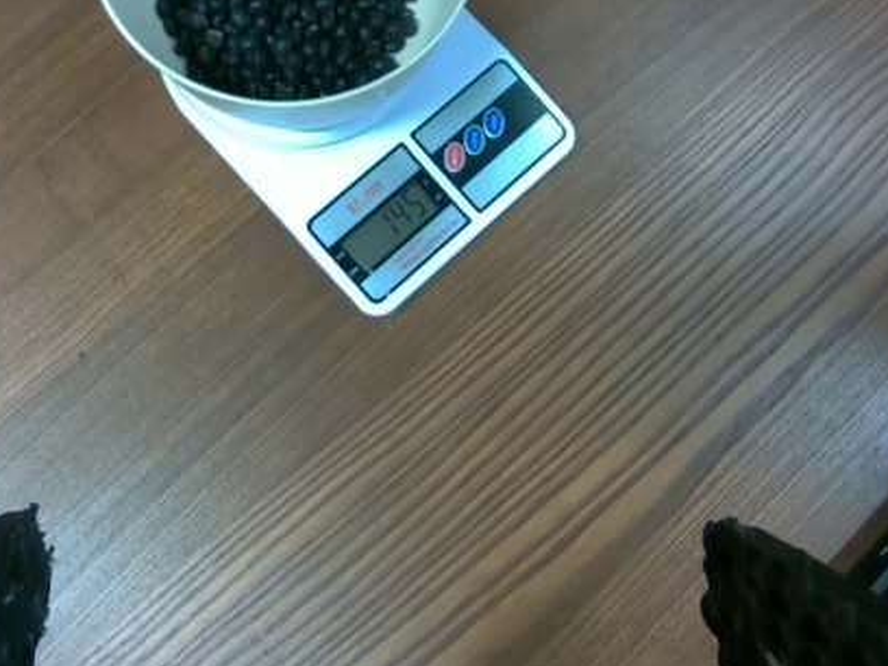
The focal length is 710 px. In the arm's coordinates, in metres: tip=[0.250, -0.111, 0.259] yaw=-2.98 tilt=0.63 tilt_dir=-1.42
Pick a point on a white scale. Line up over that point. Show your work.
White scale: pixel (401, 190)
Spot straight below the gripper: (385, 459)
Gap right in the image ≈ 0.007 m
Gap up in the image ≈ 0.137 m
Image right, in the arm's axes = (cos(yaw), sin(yaw)) = (cos(-2.98), sin(-2.98)) = (-0.987, -0.161)
Image up, in the arm's axes = (-sin(yaw), cos(yaw)) = (0.161, -0.987)
Move = gap right × image right + gap up × image up = 0.007 × (-0.987, -0.161) + 0.137 × (0.161, -0.987) = (0.015, -0.136) m
Target = tip + move = (0.250, -0.111) + (0.015, -0.136) = (0.265, -0.247) m
Length of the move = √(0.015² + (-0.136)²) = 0.137 m
Already lined up (within 0.02 m)? 0.137 ≥ 0.02, so no
